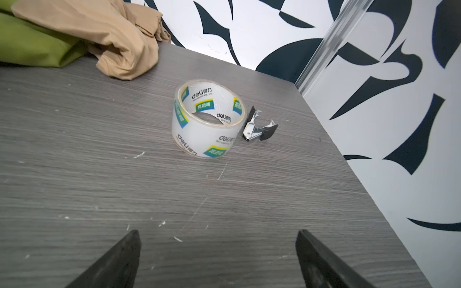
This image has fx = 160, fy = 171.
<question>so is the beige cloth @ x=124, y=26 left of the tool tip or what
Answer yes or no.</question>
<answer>Yes</answer>
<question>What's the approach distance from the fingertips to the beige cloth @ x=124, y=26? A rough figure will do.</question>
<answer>Roughly 22 cm</answer>
